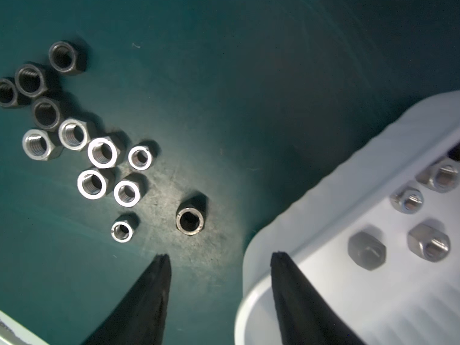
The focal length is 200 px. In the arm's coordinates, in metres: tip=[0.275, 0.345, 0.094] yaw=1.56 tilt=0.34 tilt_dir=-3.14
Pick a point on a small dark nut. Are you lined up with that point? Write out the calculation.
Small dark nut: at (35, 80)
Spot straight below the gripper: (221, 209)
Gap right in the image: about -0.148 m
Gap up in the image: about 0.098 m
Image right, in the arm's axes = (cos(yaw), sin(yaw)) = (cos(1.56), sin(1.56)) = (0.011, 1.000)
Image up, in the arm's axes = (-sin(yaw), cos(yaw)) = (-1.000, 0.011)
Move = gap right * image right + gap up * image up = -0.148 * (0.011, 1.000) + 0.098 * (-1.000, 0.011) = (-0.100, -0.147) m
Goal = tip + move = (0.275, 0.345) + (-0.100, -0.147) = (0.175, 0.198) m
Distance to move = sqrt((-0.100)^2 + (-0.147)^2) = 0.178 m
Lined up (within 0.02 m)? 0.178 >= 0.02, so no
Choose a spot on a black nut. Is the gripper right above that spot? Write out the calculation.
Black nut: at (7, 96)
Spot straight below the gripper: (221, 209)
Gap right in the image: about -0.169 m
Gap up in the image: about 0.085 m
Image right, in the arm's axes = (cos(yaw), sin(yaw)) = (cos(1.56), sin(1.56)) = (0.011, 1.000)
Image up, in the arm's axes = (-sin(yaw), cos(yaw)) = (-1.000, 0.011)
Move = gap right * image right + gap up * image up = -0.169 * (0.011, 1.000) + 0.085 * (-1.000, 0.011) = (-0.087, -0.168) m
Goal = tip + move = (0.275, 0.345) + (-0.087, -0.168) = (0.188, 0.177) m
Distance to move = sqrt((-0.087)^2 + (-0.168)^2) = 0.189 m
Lined up (within 0.02 m)? 0.189 >= 0.02, so no
